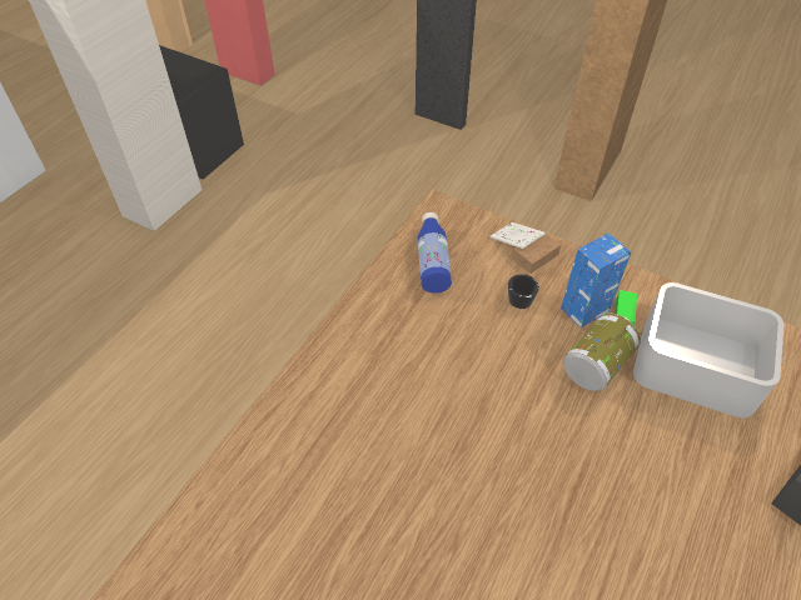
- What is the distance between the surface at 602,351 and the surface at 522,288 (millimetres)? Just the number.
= 210
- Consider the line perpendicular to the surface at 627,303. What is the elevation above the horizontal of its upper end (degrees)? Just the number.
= 90
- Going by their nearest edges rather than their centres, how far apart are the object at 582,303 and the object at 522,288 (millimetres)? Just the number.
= 43
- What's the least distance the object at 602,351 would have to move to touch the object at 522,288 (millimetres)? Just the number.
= 107
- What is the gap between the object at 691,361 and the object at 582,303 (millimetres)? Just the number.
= 60
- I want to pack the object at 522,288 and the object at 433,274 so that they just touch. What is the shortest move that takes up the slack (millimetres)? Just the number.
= 95
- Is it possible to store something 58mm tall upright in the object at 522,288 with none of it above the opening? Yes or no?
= No
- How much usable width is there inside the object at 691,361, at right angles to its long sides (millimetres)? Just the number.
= 133
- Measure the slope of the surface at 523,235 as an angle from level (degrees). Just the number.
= 22
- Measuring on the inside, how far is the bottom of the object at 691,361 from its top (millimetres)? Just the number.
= 81
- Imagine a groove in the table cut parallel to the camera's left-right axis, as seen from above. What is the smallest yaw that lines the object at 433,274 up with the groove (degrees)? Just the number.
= 88
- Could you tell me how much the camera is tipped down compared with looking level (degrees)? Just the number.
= 50
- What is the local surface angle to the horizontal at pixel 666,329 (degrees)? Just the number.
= 0
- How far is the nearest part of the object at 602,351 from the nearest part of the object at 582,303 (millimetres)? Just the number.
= 20
